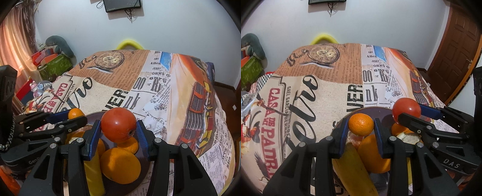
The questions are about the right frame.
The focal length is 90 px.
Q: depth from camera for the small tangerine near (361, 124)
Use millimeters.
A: 106
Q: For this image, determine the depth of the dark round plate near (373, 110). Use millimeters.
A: 201
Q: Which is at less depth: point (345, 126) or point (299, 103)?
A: point (345, 126)
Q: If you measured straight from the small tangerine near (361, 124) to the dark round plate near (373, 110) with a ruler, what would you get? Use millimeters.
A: 99
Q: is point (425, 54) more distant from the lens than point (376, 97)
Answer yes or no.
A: yes
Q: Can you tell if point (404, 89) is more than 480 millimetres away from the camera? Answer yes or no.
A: no
